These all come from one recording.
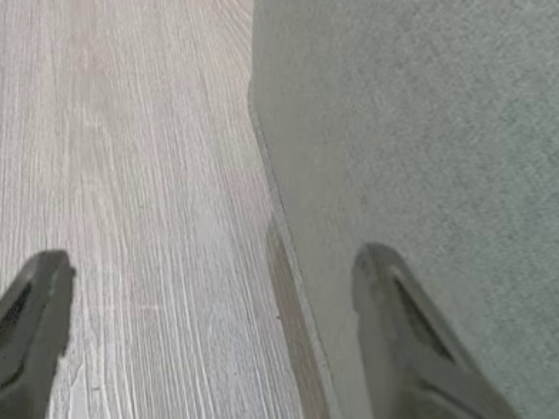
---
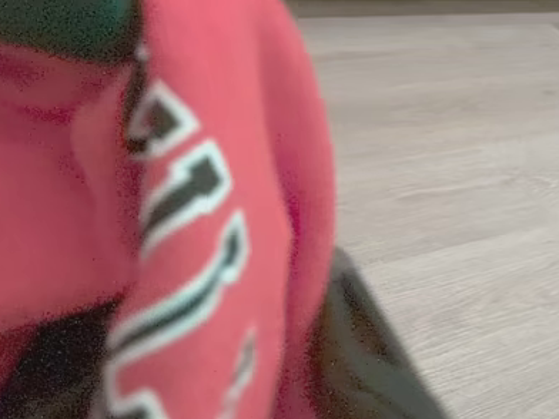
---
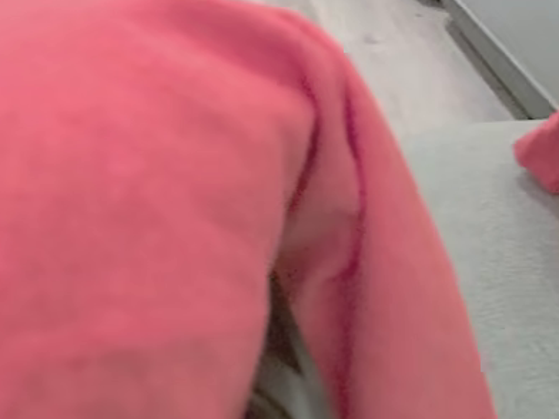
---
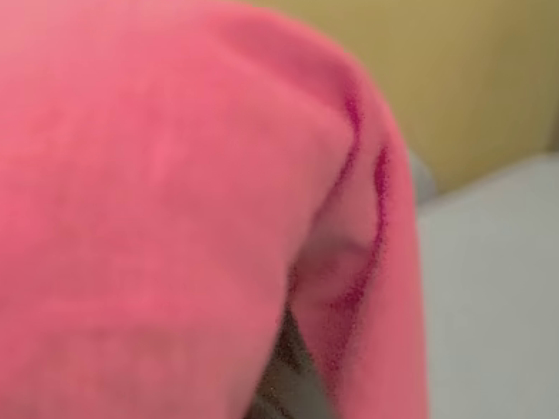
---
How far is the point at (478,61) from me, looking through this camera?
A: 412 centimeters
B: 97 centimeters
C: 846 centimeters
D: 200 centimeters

B

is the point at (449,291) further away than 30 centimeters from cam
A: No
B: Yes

B

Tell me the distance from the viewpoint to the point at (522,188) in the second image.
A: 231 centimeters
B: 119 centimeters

B

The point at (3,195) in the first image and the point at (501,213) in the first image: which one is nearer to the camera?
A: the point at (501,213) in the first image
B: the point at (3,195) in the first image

A

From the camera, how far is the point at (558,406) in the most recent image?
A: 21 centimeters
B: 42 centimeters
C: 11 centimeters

B

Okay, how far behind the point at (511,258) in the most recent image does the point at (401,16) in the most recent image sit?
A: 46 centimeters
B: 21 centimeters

A

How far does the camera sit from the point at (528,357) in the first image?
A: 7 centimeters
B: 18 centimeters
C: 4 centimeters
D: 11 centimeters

B

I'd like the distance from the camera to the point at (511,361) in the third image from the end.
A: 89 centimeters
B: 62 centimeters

A

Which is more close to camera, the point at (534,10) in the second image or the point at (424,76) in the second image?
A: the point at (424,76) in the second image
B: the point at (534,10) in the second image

A

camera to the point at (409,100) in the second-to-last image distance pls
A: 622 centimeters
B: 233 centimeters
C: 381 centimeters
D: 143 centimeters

D

